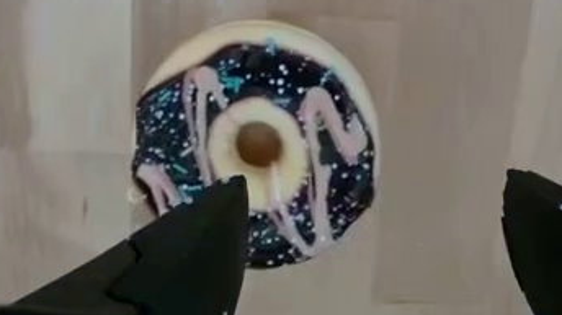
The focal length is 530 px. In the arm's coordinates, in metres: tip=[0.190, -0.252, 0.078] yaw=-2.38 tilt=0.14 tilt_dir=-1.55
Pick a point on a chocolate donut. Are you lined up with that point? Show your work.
Chocolate donut: at (255, 105)
Going straight down, the gripper lands at: (337, 107)
Error right in the picture ≈ -0.026 m
Error up in the picture ≈ 0.002 m
Picture right, in the arm's axes = (cos(yaw), sin(yaw)) = (cos(-2.38), sin(-2.38)) = (-0.724, -0.690)
Picture up, in the arm's axes = (-sin(yaw), cos(yaw)) = (0.690, -0.724)
Move = error right × picture right + error up × picture up = -0.026 × (-0.724, -0.690) + 0.002 × (0.690, -0.724) = (0.020, 0.016) m
Target = tip + move = (0.190, -0.252) + (0.020, 0.016) = (0.210, -0.236) m
Distance to move = √(0.020² + 0.016²) = 0.026 m
Lined up (within 0.02 m)? 0.026 ≥ 0.02, so no
